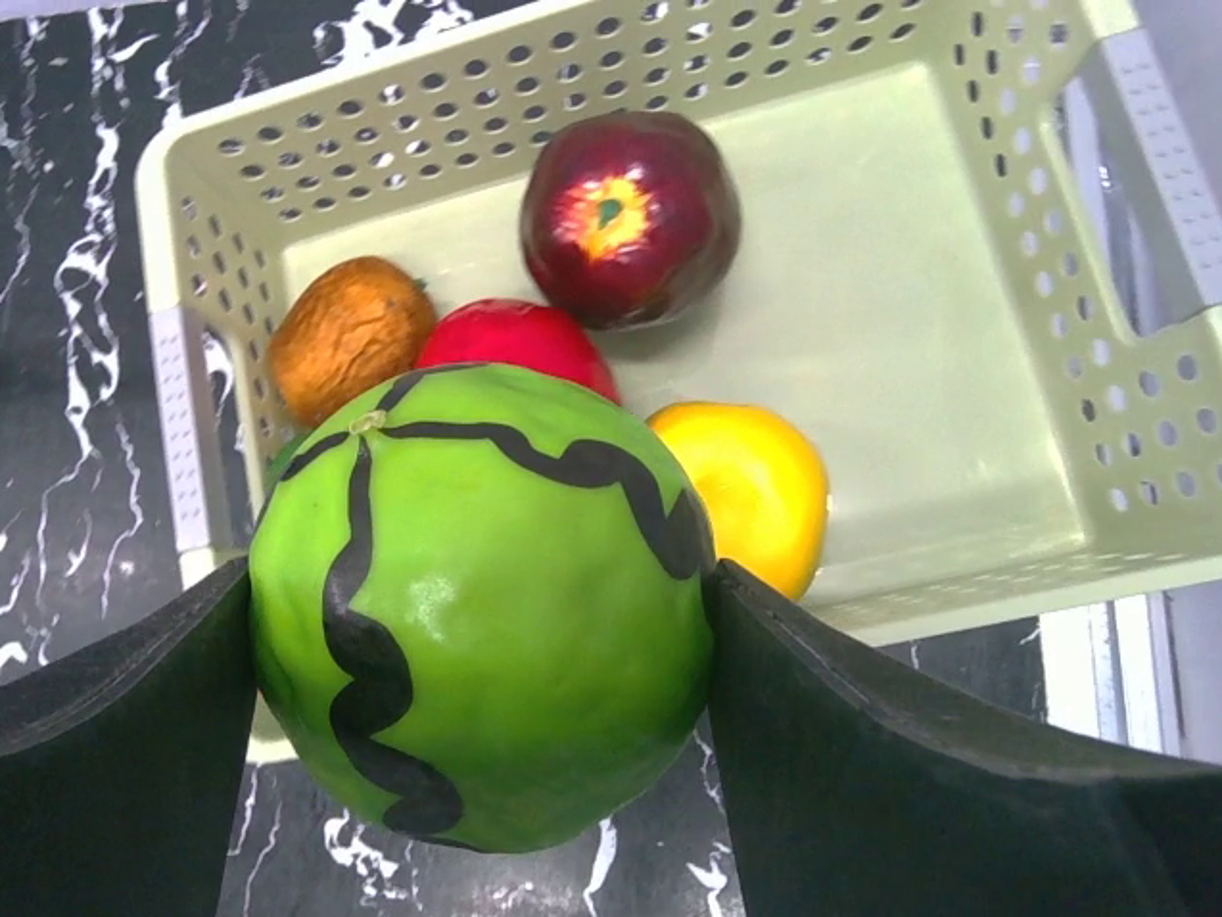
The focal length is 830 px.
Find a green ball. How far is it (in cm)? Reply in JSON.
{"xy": [478, 605], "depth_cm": 10.7}
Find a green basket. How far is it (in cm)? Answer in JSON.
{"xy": [908, 576], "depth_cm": 28.4}
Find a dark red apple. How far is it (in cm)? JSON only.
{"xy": [626, 215], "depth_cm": 24.1}
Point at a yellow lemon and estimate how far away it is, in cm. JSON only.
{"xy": [749, 490], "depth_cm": 24.8}
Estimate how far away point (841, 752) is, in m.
0.08
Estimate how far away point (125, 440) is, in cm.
35.5
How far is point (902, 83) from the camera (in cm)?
31.2
